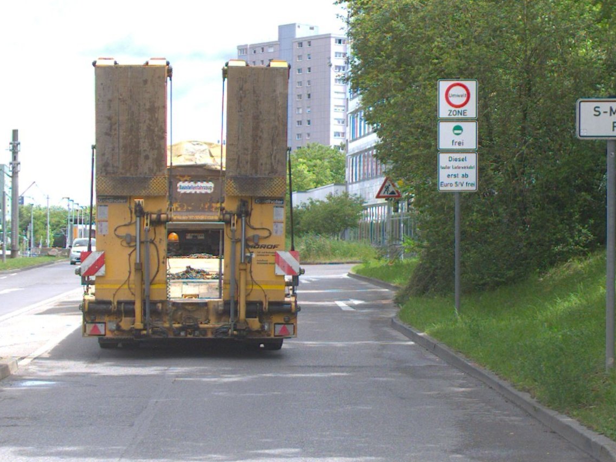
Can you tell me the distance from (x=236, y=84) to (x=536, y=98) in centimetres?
1095

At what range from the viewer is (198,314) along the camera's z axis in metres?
21.4

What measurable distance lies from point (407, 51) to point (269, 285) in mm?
13185

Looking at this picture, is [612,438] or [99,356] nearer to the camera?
[612,438]

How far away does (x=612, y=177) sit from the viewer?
32547mm

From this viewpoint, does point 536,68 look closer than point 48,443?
No

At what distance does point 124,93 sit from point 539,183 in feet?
40.2

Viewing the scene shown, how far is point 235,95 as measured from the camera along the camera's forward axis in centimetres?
2114

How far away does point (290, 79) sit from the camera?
21148mm

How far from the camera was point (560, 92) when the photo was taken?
3198 cm

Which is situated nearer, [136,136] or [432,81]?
[136,136]

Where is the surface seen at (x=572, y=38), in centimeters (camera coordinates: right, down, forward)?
(445, -322, 3118)

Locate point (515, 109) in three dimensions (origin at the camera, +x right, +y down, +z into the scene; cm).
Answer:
(343, -199, 3066)

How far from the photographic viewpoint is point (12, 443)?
1308 cm

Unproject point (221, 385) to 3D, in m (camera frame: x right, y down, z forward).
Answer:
(-0.83, 1.48, 17.87)

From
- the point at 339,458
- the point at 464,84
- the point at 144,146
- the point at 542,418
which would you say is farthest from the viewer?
the point at 464,84

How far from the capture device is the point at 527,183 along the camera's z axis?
104ft

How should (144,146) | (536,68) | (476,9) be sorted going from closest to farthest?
(144,146) < (536,68) < (476,9)

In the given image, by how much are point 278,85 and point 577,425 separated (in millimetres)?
8375

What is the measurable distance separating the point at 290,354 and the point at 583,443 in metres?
9.13

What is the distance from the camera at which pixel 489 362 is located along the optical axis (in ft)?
65.4

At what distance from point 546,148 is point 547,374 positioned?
56.2ft

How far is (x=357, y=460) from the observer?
40.2 ft
